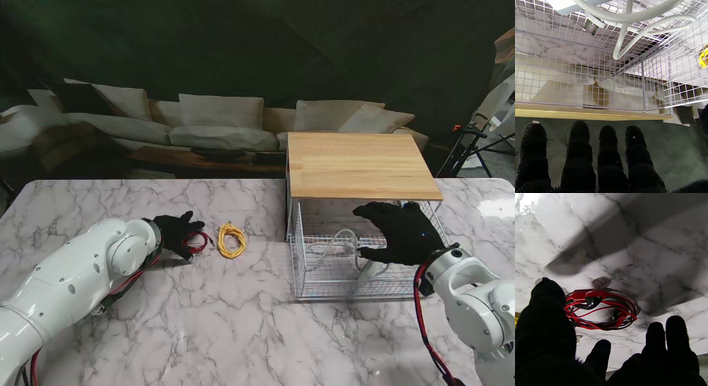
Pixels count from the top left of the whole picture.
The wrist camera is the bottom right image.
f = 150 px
Input: Tell me the distance between the camera and the surface at (x=638, y=277). Measure in cm. Reply in plain English.
Output: Maybe 12.6 cm.
Input: Tell me the distance between the camera and the surface at (x=588, y=267). Measure in cm. Reply in plain English.
Output: Maybe 11.8 cm.
Input: Tell me the distance between the camera and the surface at (x=702, y=344). Measure in cm. Reply in plain English.
Output: Maybe 25.1 cm.
